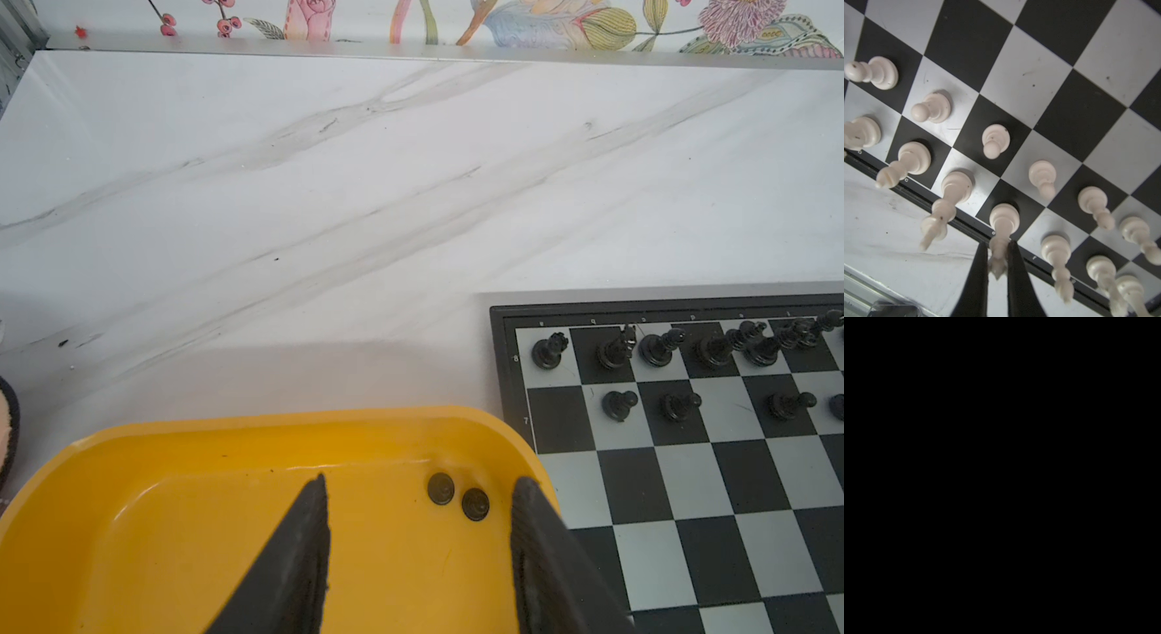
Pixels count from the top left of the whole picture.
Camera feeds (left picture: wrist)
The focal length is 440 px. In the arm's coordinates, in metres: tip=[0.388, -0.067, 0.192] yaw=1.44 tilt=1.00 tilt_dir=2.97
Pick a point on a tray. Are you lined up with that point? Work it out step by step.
Tray: pixel (206, 518)
Spot straight below the gripper: (396, 522)
Error right in the picture ≈ -0.104 m
Error up in the picture ≈ 0.002 m
Picture right, in the arm's axes = (cos(yaw), sin(yaw)) = (cos(1.44), sin(1.44)) = (0.130, 0.991)
Picture up, in the arm's axes = (-sin(yaw), cos(yaw)) = (-0.991, 0.130)
Move = error right · picture right + error up · picture up = -0.104 · (0.130, 0.991) + 0.002 · (-0.991, 0.130) = (-0.016, -0.103) m
New position = tip + move = (0.388, -0.067) + (-0.016, -0.103) = (0.372, -0.170) m
Length of the move = √((-0.016)² + (-0.103)²) = 0.104 m
Lined up (within 0.02 m)? 0.104 ≥ 0.02, so no
